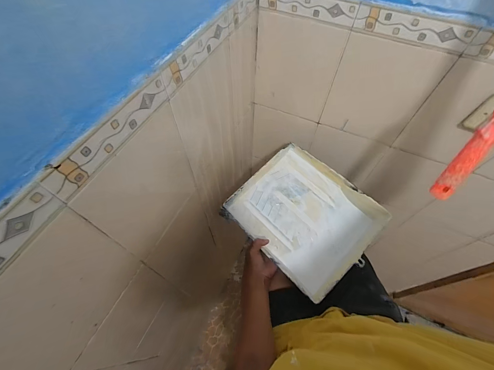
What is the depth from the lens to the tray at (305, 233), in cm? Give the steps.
Edge pixels: (261, 167), (357, 262)
Actual span across the line of sight ≈ 35.7 cm
Apparent span = √((357 − 261)² + (262 − 167)²) = 135 px
Focal length ≈ 250 px
Depth = focal length × actual span ÷ apparent span = 250 × 35.7 ÷ 135 = 66.1 cm
